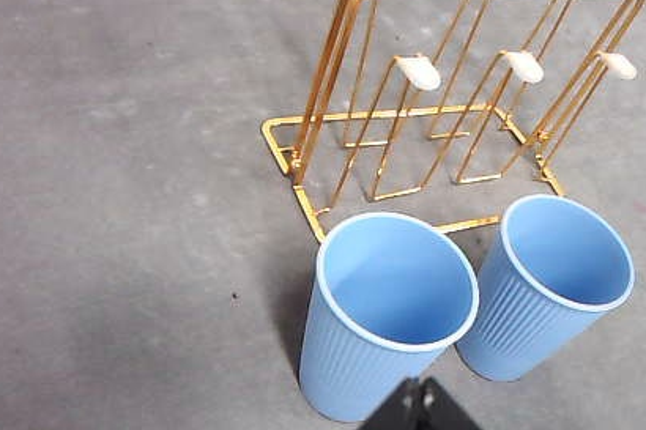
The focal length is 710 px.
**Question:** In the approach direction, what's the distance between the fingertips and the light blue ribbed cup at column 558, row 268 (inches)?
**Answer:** About 12.3 in.

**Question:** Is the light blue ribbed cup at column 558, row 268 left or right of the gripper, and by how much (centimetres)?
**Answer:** Right: 9.0 cm.

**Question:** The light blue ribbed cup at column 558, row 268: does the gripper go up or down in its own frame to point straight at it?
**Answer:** Down.

